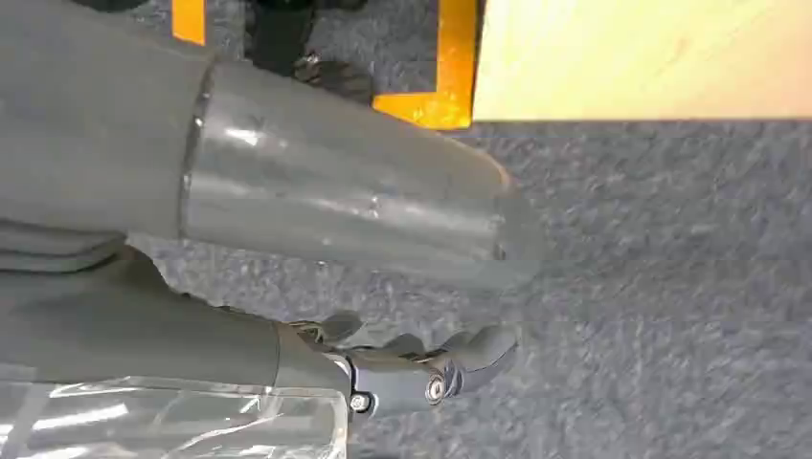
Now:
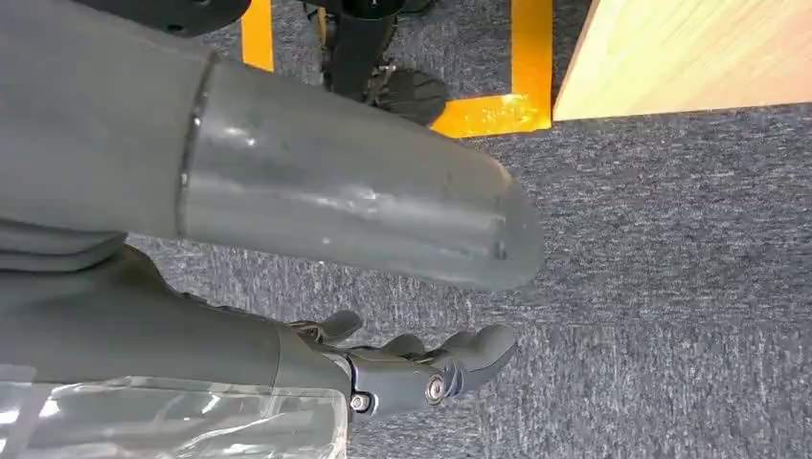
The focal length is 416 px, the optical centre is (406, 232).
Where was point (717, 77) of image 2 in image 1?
[604, 91]
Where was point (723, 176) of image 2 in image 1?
[615, 178]
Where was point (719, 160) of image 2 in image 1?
[612, 164]
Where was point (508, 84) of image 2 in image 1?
[434, 83]
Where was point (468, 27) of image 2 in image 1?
[399, 26]
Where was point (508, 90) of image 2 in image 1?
[433, 89]
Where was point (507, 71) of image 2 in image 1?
[433, 71]
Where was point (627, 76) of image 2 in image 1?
[528, 83]
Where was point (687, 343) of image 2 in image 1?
[580, 327]
